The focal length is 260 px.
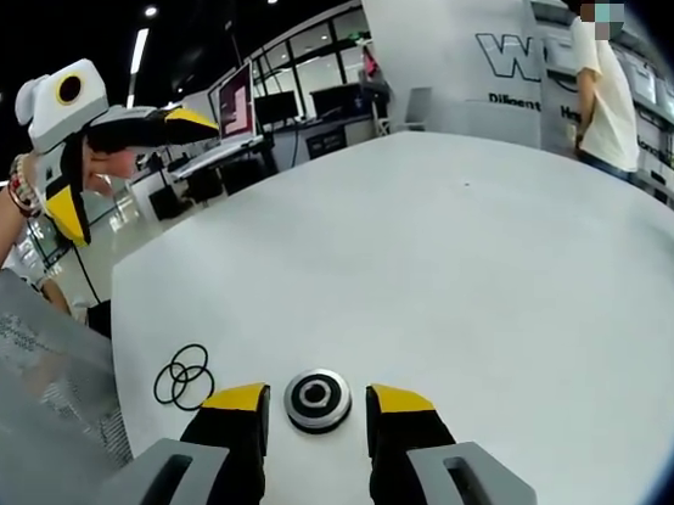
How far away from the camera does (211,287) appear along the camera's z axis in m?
0.284

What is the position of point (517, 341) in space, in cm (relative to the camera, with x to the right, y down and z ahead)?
(14.6, 6.8, 15.9)

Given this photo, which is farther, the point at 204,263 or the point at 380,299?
the point at 204,263

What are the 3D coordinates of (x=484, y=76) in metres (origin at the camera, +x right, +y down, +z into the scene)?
(1.327, -1.550, 1.583)

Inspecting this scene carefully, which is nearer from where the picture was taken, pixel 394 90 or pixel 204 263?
pixel 204 263

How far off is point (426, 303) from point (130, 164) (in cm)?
30.1

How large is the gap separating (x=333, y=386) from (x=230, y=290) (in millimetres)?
183

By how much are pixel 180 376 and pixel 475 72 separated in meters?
2.600

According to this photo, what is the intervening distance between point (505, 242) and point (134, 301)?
0.508 metres

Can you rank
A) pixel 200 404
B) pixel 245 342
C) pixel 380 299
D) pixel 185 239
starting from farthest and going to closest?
pixel 185 239, pixel 380 299, pixel 245 342, pixel 200 404

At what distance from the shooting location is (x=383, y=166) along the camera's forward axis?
591mm

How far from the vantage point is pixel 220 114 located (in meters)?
0.797

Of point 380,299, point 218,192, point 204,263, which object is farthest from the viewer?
point 218,192

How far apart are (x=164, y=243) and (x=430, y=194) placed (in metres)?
0.512

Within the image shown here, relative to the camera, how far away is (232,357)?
0.194 meters

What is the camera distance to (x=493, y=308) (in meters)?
0.193

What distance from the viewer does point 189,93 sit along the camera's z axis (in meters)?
3.835

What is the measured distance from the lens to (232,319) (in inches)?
9.20

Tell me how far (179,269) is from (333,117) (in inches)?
90.62

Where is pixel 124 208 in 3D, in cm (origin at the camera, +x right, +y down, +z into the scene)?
(-373.0, -82.5, 336.7)

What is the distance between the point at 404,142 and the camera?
0.816m

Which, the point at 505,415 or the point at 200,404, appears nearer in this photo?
the point at 505,415

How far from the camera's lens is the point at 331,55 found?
2.952 meters
